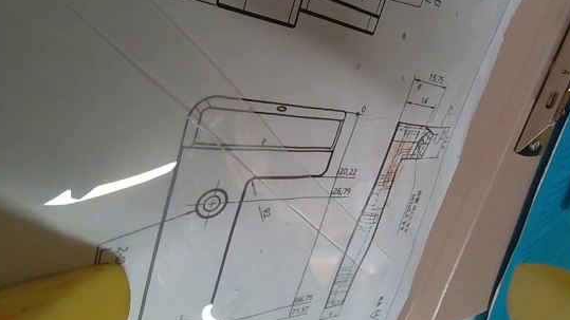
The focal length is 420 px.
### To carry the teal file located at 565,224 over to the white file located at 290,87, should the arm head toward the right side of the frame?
no

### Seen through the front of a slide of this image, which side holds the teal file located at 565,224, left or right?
right

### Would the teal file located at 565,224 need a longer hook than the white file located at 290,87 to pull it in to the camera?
yes

